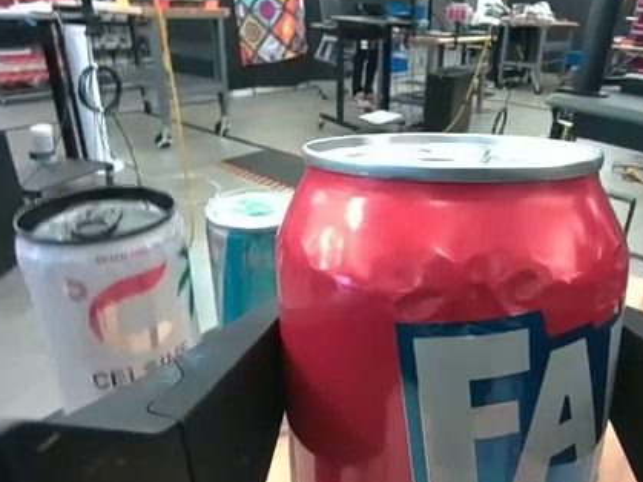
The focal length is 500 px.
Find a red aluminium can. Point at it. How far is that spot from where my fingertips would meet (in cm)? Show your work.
Where the fingertips would meet: at (443, 320), depth ≈ 11.0 cm
Red aluminium can: at (451, 250), depth ≈ 6.6 cm
Ahead = object depth − fingertip depth = 6.6 − 11.0 = -4.4 cm
Right of the fingertips ≈ -0.3 cm
Down from the fingertips ≈ -1.7 cm
Distance = √(ahead² + right² + down²) = √((-4.4)² + (-0.3)² + (-1.7)²) = 4.7 cm
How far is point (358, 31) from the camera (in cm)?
383.4
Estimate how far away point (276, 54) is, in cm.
555.8
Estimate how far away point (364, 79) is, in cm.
467.1
